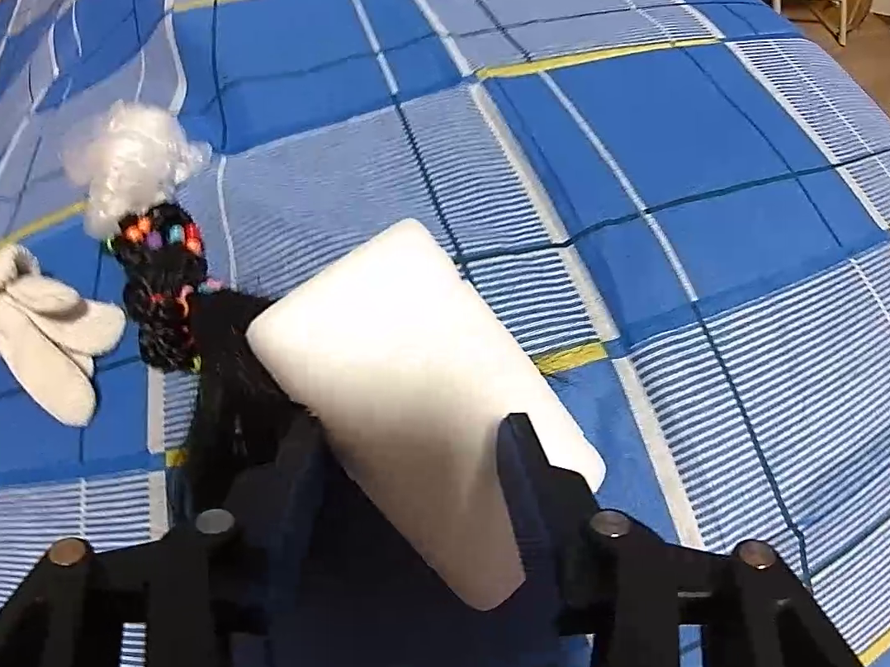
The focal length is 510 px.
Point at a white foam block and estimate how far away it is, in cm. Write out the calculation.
Pixel: (388, 346)
Edge pixels: (354, 479), (519, 347)
Apparent size = sqrt((519 - 354)^2 + (479 - 347)^2) = 211 px
True size: about 5.4 cm
Distance from the camera = focal length * true size / apparent size = 510 * 5.4 / 211 = 13.1 cm
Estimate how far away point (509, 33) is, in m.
0.267
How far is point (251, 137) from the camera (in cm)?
24.9
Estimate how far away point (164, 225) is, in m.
0.199
